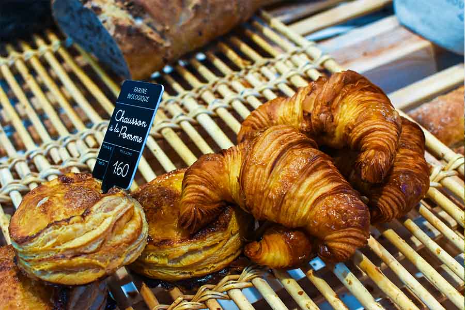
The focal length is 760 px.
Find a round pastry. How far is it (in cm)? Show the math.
Location: (76, 231)
Opposite edges: (10, 236), (146, 225)
Apparent size = sqrt((146 - 10)**2 + (236 - 225)**2) = 136 px
Physical size ~ 9.4 cm
Depth = focal length * physical size / apparent size = 760 * 9.4 / 136 = 52.5 cm
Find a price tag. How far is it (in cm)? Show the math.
Location: (127, 134)
Opposite edges: (105, 191), (144, 82)
Apparent size = sqrt((144 - 105)**2 + (191 - 82)**2) = 116 px
Physical size ~ 8.8 cm
Depth = focal length * physical size / apparent size = 760 * 8.8 / 116 = 57.7 cm
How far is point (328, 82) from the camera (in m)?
0.599
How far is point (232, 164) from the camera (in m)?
0.568
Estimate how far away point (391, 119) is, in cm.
56.4
